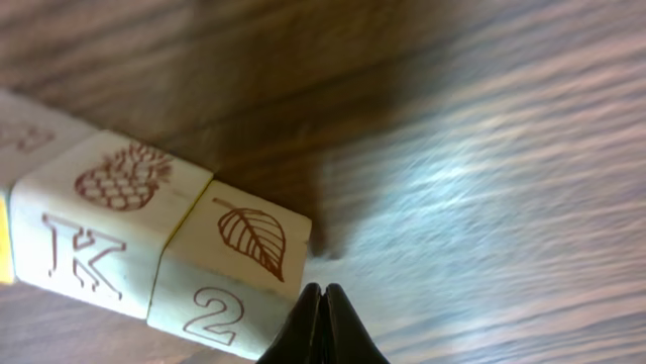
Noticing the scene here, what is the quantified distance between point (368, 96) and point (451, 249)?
5.4cm

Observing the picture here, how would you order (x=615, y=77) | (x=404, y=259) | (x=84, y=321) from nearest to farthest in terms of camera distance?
1. (x=615, y=77)
2. (x=404, y=259)
3. (x=84, y=321)

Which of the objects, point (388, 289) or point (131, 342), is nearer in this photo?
point (388, 289)

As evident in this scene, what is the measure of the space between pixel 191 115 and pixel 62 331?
123 millimetres

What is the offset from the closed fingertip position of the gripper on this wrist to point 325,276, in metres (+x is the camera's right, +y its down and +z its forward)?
(0.002, -0.003, 0.015)

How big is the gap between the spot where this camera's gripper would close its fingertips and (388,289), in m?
0.028

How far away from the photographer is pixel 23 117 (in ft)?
0.268

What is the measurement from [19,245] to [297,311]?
0.066m

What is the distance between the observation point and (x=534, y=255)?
0.324 ft

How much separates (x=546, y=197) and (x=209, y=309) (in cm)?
9.3

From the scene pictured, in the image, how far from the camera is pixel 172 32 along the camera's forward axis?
7.4 centimetres

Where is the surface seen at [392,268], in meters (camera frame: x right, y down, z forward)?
(0.023, 0.028, 0.106)

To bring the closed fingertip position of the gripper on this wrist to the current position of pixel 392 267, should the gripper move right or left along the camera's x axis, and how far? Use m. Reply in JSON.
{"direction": "right", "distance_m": 0.023}

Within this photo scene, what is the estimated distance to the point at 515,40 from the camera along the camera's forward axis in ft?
0.229

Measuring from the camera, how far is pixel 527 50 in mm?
71

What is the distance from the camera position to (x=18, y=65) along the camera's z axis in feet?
0.265

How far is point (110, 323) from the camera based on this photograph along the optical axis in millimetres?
132

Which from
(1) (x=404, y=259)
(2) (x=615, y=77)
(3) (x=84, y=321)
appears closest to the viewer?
(2) (x=615, y=77)

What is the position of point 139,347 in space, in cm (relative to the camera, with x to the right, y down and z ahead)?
(-7.7, 7.2, 13.9)

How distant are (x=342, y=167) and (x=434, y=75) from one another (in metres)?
0.032

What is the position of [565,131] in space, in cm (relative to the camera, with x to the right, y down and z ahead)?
(6.0, -1.2, 7.9)

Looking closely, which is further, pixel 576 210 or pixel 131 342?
pixel 131 342

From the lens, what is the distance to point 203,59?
0.252 ft

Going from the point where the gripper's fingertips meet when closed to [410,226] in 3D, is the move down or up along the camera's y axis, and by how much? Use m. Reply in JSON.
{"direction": "up", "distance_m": 0.021}

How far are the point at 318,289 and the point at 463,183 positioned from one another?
0.160 ft

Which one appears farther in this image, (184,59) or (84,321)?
(84,321)

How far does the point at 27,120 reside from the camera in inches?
3.21
